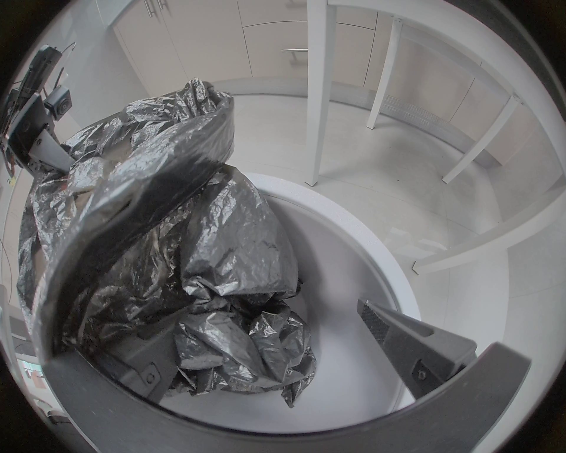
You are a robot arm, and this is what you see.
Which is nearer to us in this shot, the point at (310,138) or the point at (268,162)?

The point at (310,138)

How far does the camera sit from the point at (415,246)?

0.297 m

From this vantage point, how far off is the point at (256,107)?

0.553 m

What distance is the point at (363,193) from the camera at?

0.358 m

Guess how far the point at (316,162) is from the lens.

0.304 m

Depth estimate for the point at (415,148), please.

0.416 m

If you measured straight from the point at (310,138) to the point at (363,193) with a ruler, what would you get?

0.200 m

